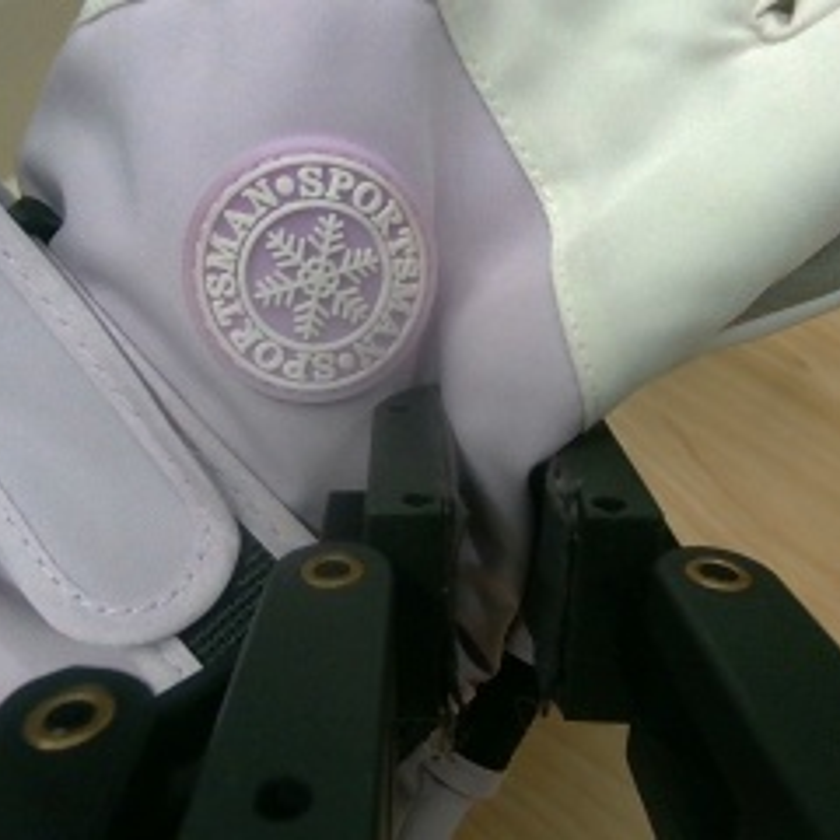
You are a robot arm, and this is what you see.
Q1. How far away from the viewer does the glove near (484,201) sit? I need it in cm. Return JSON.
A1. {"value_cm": 8}

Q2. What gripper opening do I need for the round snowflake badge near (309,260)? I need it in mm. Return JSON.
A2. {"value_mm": 25}

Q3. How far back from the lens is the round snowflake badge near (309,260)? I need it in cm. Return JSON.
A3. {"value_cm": 8}

